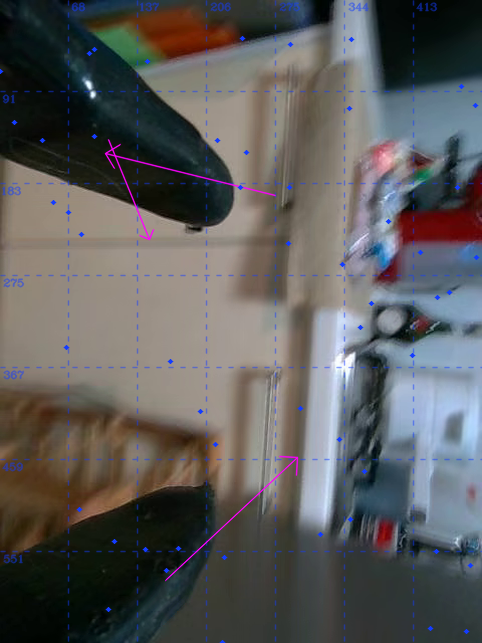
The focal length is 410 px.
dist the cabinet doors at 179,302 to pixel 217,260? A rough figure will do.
About 9 cm.
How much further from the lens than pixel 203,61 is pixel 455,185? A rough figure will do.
About 22 cm.
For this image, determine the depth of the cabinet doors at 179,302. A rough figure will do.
About 65 cm.
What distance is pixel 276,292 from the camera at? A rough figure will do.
About 58 cm.
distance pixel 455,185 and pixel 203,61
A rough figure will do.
About 57 cm.
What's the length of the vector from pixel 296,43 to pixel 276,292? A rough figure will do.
About 35 cm.
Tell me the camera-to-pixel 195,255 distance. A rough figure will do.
About 64 cm.
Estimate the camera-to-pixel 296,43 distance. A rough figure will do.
About 57 cm.
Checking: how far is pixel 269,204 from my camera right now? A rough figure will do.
About 58 cm.
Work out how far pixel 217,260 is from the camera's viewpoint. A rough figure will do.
About 62 cm.
